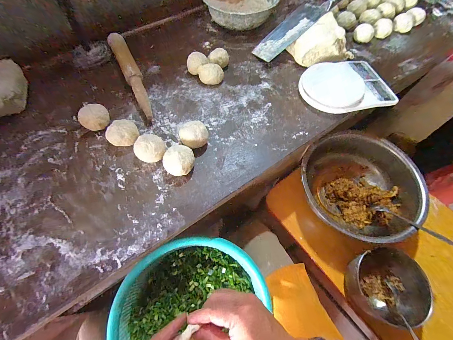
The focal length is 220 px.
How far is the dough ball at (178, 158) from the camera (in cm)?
40.3
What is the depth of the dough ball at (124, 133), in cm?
42.8
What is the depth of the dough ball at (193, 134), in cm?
43.4
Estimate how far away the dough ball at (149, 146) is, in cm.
41.3
